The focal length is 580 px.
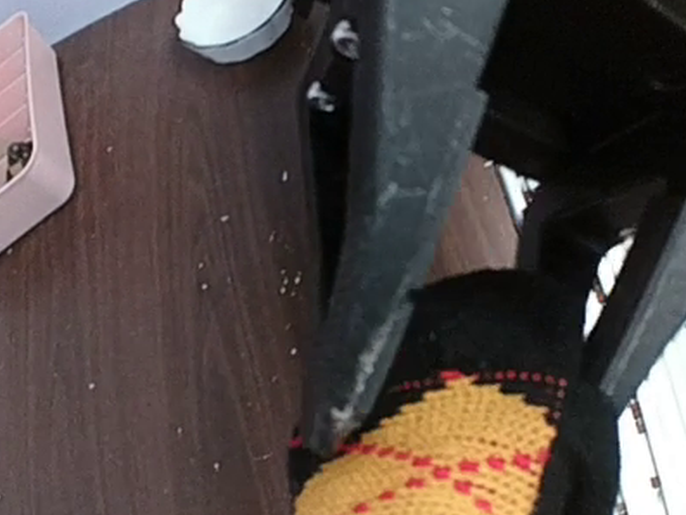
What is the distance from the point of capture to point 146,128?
2.028 ft

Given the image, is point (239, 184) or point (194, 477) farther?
point (239, 184)

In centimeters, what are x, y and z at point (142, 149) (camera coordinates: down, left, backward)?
(-11.9, 22.0, -60.7)

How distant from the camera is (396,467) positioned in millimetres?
74

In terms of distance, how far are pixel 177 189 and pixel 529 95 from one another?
50.5cm

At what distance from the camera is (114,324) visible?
53.7 centimetres

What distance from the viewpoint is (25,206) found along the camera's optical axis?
1.903ft

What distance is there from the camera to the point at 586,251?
0.113 metres

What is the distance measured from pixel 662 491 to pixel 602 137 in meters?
0.360

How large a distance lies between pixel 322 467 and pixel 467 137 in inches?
2.01

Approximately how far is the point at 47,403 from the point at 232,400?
218 millimetres

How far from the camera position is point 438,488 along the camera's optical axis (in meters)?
0.069

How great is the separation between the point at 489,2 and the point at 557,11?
0.066 feet

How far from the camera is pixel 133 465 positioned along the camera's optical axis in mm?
478

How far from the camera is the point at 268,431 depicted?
455 mm

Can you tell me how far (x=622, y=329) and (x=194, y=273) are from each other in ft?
1.590

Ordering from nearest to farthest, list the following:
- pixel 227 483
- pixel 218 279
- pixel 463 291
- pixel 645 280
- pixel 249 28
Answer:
pixel 645 280
pixel 463 291
pixel 227 483
pixel 218 279
pixel 249 28

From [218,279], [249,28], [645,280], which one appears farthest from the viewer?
[249,28]

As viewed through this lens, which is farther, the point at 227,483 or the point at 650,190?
the point at 227,483

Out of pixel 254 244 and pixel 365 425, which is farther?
pixel 254 244

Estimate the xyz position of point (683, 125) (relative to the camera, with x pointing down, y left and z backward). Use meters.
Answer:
(-0.023, -0.055, -0.083)

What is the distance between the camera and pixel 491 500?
0.068 metres

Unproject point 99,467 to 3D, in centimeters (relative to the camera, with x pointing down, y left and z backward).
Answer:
(19.1, 23.1, -48.8)
